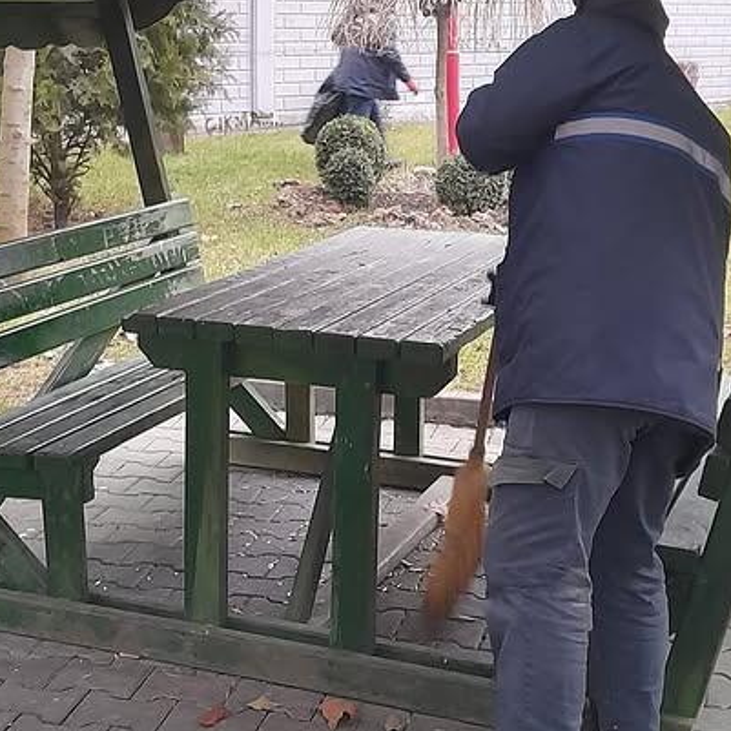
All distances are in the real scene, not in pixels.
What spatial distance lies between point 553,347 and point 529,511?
34 cm

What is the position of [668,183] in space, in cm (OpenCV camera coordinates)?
(59, -35, 268)

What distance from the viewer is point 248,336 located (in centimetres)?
350

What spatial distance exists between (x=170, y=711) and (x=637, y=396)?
1.56 m

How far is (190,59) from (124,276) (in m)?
6.21

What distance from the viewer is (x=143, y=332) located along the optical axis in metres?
3.60

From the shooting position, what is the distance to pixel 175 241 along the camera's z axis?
16.7 feet

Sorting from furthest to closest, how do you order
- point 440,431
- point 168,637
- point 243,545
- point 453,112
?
point 453,112 > point 440,431 > point 243,545 > point 168,637

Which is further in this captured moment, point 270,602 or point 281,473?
point 281,473

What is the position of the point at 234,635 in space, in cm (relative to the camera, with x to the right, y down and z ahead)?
(-35, 72, 371)

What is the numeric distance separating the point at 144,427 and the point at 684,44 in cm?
2026

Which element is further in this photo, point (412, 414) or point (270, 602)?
point (412, 414)

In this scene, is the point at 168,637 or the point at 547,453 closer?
the point at 547,453

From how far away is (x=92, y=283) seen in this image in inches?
179

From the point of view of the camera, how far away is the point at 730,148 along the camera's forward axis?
112 inches

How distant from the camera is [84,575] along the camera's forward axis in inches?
151

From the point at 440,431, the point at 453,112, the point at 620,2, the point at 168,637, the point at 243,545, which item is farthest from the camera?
the point at 453,112

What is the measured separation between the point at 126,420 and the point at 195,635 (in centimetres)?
68

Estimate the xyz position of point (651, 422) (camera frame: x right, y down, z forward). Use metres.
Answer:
(0.57, 0.11, 2.76)

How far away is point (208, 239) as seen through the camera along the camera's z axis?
9.69 metres

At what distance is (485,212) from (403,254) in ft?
19.7

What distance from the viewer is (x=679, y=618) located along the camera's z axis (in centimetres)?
328

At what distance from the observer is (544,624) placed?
9.21 feet
